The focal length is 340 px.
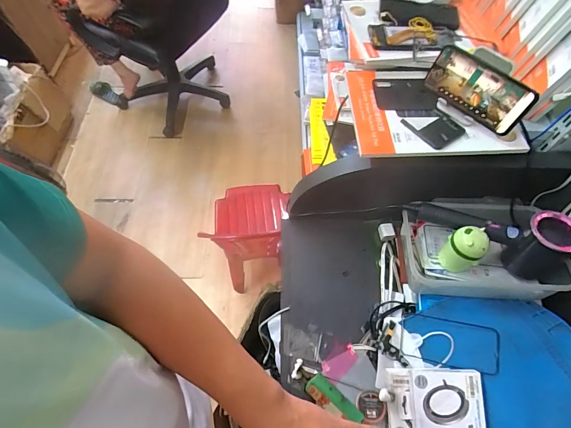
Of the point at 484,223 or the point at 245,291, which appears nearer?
the point at 484,223

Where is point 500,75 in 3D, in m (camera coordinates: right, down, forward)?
(0.310, -0.200, 0.488)

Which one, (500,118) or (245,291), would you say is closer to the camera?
(500,118)

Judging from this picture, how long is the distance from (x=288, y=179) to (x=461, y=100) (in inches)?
45.70

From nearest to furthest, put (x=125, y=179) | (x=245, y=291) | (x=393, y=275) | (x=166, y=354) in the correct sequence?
(x=166, y=354) < (x=393, y=275) < (x=245, y=291) < (x=125, y=179)

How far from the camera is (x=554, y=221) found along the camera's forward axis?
52.6 centimetres

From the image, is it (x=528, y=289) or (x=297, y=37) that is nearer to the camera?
(x=528, y=289)

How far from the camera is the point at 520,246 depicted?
552 mm

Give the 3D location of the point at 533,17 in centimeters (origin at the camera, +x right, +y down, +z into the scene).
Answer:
(42.0, -33.4, 57.4)

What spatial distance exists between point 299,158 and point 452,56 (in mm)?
1160

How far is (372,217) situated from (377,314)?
20.6 centimetres

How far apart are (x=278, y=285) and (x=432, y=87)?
30.74 inches

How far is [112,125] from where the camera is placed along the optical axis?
1.901 m

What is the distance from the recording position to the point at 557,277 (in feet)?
1.767

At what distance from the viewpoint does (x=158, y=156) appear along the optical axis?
6.033 ft

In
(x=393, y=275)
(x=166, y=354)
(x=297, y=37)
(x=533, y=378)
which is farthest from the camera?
(x=297, y=37)

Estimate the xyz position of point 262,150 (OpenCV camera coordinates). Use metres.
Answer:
(-0.119, -0.322, 1.719)

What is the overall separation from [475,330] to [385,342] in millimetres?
147

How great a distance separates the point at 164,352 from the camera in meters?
0.364

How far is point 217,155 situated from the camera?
70.00 inches

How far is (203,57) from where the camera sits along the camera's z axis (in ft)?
7.087

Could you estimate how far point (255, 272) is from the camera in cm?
146.2

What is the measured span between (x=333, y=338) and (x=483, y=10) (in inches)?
28.99
